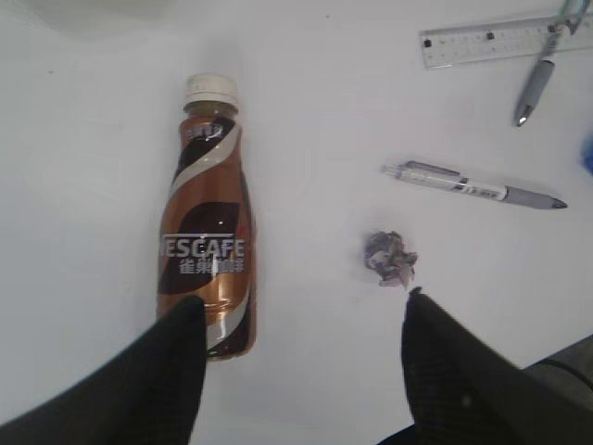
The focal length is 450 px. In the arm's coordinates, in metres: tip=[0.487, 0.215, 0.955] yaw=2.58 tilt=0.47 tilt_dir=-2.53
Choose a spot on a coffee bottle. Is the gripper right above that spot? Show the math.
Coffee bottle: at (208, 260)
Where the gripper would land: (253, 277)
Gap right in the picture: about -0.025 m
Gap up in the picture: about 0.010 m
Picture right, in the arm's axes = (cos(yaw), sin(yaw)) = (cos(2.58), sin(2.58)) = (-0.846, 0.533)
Picture up, in the arm's axes = (-sin(yaw), cos(yaw)) = (-0.533, -0.846)
Move = gap right * picture right + gap up * picture up = -0.025 * (-0.846, 0.533) + 0.010 * (-0.533, -0.846) = (0.016, -0.022) m
Target = tip + move = (0.487, 0.215) + (0.016, -0.022) = (0.503, 0.193) m
Distance to move = sqrt(0.016^2 + (-0.022)^2) = 0.027 m
Lined up (within 0.02 m)? 0.027 >= 0.02, so no
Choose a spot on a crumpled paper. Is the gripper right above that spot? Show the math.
Crumpled paper: at (389, 259)
Where the gripper would land: (253, 277)
Gap right in the picture: about 0.093 m
Gap up in the picture: about 0.009 m
Picture right, in the arm's axes = (cos(yaw), sin(yaw)) = (cos(2.58), sin(2.58)) = (-0.846, 0.533)
Picture up, in the arm's axes = (-sin(yaw), cos(yaw)) = (-0.533, -0.846)
Move = gap right * picture right + gap up * picture up = 0.093 * (-0.846, 0.533) + 0.009 * (-0.533, -0.846) = (-0.083, 0.042) m
Target = tip + move = (0.487, 0.215) + (-0.083, 0.042) = (0.404, 0.257) m
Distance to move = sqrt((-0.083)^2 + 0.042^2) = 0.093 m
Lined up (within 0.02 m)? 0.093 >= 0.02, so no
